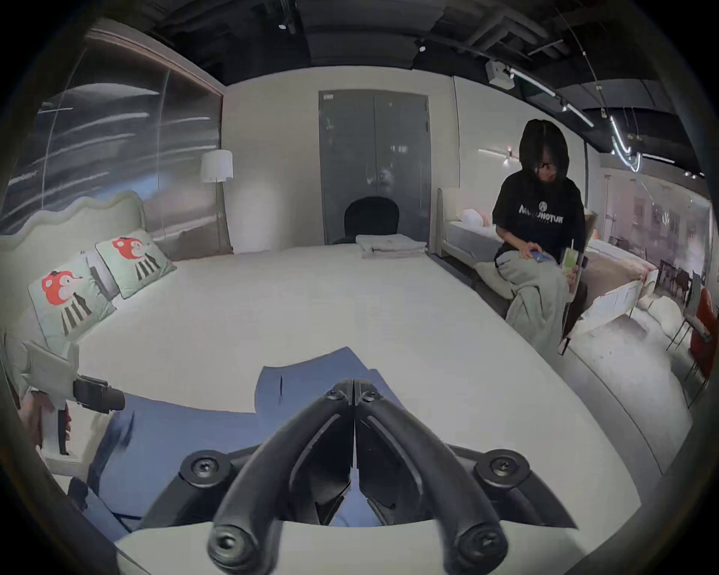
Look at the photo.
Query: Please report the distance between the lens and point <252, 217>. Give it in metres.
Result: Estimated at 2.46 metres.
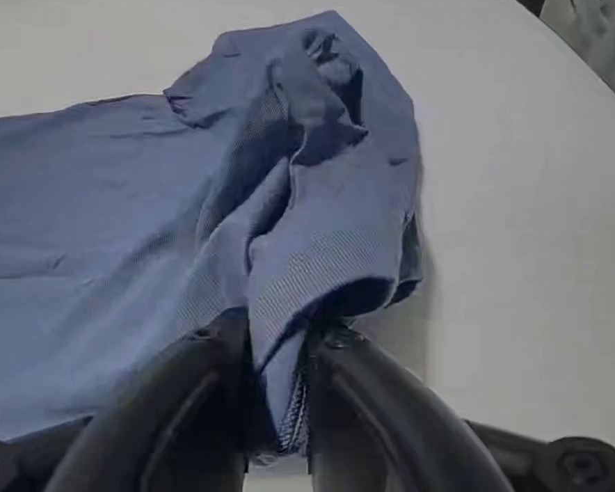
Query: Please report the distance between the lens and point <406, 358>. Give it in metres.
Result: Estimated at 0.21 metres.
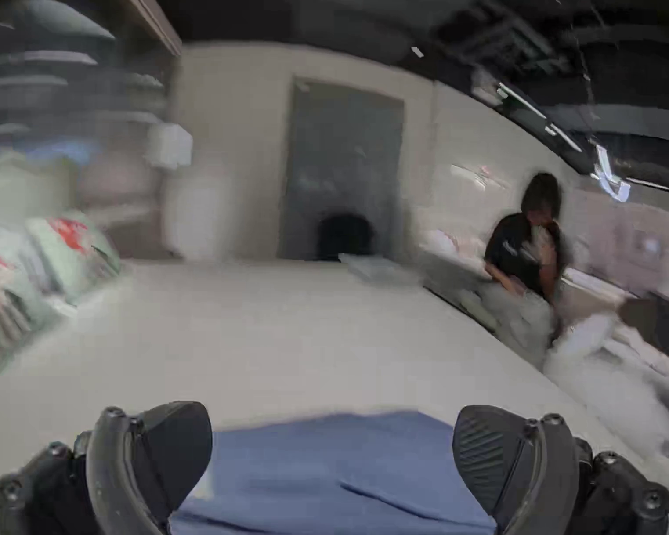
Query: Please report the distance between the lens and point <286, 166>. Give it in metres.
Result: Estimated at 2.62 metres.
